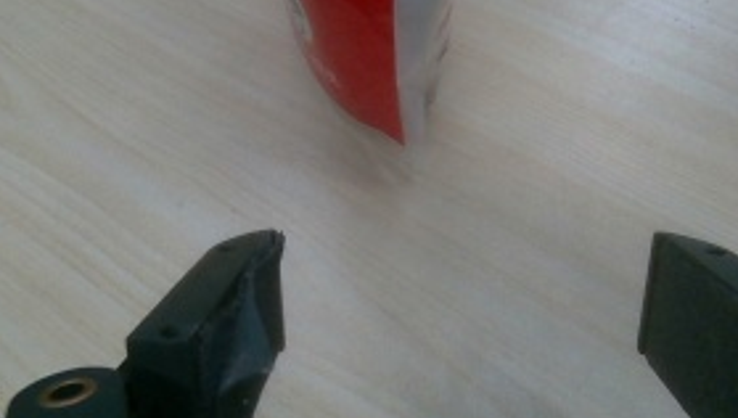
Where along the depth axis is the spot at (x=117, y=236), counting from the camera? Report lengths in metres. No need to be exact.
Its depth is about 0.16 m.
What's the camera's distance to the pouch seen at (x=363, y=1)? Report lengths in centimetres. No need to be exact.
It's about 11 cm away.
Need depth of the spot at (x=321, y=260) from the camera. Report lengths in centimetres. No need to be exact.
Approximately 16 cm.
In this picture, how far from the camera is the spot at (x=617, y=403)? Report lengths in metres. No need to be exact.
I'd estimate 0.13 m.
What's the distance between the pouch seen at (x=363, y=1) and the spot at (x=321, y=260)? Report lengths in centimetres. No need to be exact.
It comes to 7 cm.
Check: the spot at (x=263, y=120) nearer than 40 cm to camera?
yes
